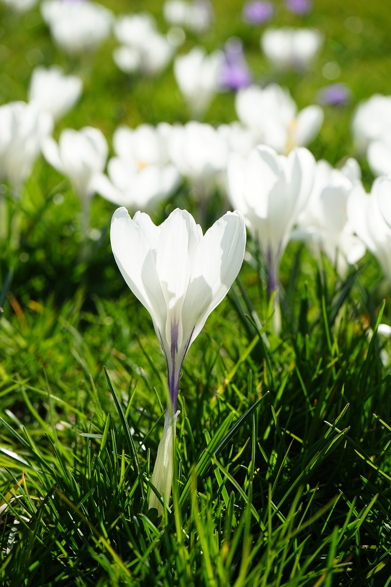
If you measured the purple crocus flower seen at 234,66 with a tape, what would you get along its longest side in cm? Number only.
4.8
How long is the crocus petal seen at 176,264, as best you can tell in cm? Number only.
4.2
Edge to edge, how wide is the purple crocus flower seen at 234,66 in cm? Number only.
2.4
